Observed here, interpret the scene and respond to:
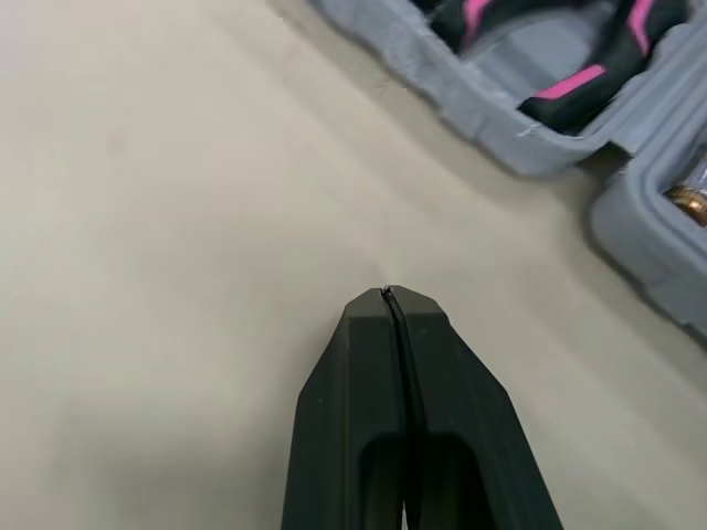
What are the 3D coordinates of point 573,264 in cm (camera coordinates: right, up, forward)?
(6.0, 0.0, 11.6)

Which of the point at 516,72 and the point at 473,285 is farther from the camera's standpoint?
the point at 516,72

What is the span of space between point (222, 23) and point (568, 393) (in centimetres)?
13.7

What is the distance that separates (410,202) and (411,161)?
13 mm

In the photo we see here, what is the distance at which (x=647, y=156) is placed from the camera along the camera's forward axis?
11.0 cm

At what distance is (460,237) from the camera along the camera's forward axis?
11.3 cm

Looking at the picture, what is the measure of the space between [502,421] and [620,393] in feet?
0.20

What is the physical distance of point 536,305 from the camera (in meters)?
0.11

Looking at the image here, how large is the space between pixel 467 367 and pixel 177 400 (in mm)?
58

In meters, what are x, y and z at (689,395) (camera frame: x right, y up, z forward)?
(0.083, -0.032, 0.103)

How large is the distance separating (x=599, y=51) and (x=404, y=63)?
6.5cm

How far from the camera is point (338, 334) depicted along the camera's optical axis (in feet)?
0.25

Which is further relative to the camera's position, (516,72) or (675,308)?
(516,72)

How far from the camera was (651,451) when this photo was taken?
9.7 centimetres

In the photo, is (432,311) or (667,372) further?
(667,372)

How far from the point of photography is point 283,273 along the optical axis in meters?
0.10

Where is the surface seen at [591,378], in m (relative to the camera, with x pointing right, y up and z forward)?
(0.058, -0.027, 0.103)

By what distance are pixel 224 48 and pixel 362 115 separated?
0.04 m

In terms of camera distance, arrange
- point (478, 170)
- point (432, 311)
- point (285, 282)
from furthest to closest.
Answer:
point (478, 170), point (285, 282), point (432, 311)

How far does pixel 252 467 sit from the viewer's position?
0.271 ft

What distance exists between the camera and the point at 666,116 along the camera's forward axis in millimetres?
116

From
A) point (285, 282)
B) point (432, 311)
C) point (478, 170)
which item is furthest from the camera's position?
point (478, 170)

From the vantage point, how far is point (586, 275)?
0.377 ft
